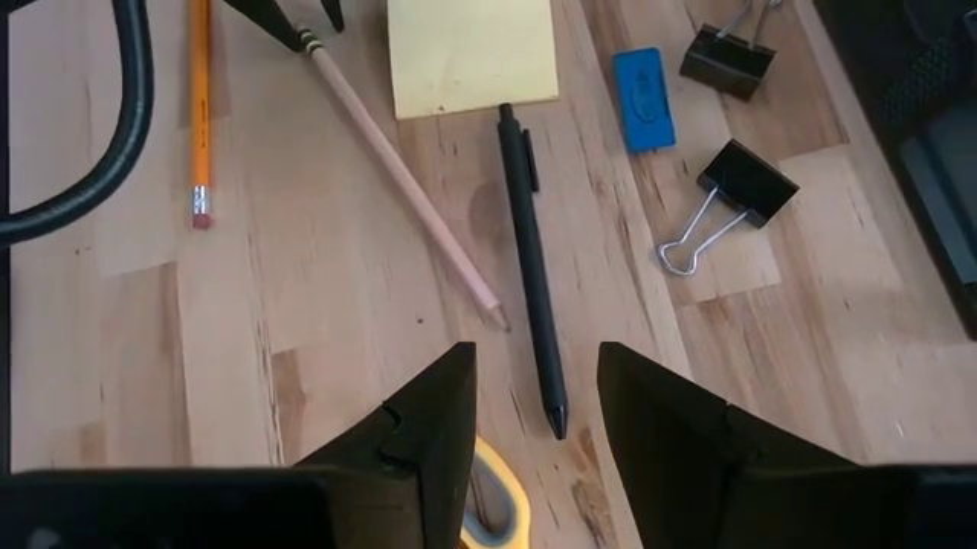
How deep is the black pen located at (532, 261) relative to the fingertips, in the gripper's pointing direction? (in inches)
4 in
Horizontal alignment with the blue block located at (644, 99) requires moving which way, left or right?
right
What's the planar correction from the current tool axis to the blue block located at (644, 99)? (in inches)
2 in right; 2 in up
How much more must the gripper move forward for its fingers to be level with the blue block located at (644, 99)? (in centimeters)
13 cm
